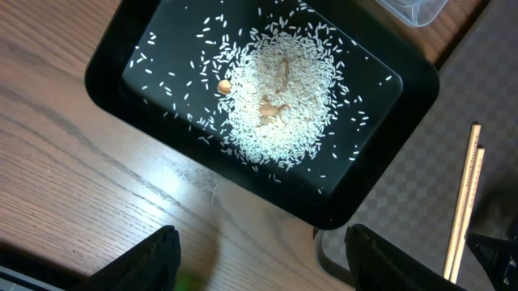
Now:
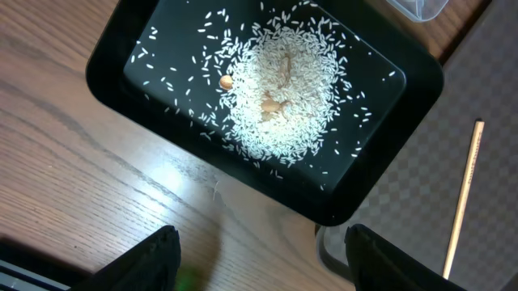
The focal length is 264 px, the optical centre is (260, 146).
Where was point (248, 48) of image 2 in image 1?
[246, 53]
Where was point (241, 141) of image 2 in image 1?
[239, 145]
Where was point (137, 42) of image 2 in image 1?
[136, 47]
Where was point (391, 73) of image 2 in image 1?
[388, 78]
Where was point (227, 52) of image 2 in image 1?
[225, 57]
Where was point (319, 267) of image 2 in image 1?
[317, 270]
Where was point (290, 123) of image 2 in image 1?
[287, 127]
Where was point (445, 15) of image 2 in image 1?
[440, 20]
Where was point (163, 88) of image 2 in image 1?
[162, 93]
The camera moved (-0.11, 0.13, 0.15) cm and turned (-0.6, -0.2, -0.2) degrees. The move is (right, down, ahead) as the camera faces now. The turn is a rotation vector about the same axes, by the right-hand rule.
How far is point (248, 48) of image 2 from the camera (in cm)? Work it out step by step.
In image 1: (246, 53)
Lens distortion: small
With the camera's turn undone = (246, 53) rotated by (0.6, 0.2, 0.2) degrees = (247, 50)
Shift in y = 50 - 48 = 2 px, too small to triangulate
Depth by eye: about 25.1 cm
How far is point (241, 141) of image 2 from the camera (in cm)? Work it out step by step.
In image 1: (239, 145)
Lens distortion: small
With the camera's turn undone = (239, 145) rotated by (0.6, 0.2, 0.2) degrees = (240, 142)
Shift in x = 240 - 241 = -1 px, too small to triangulate
Depth by eye: about 27.2 cm
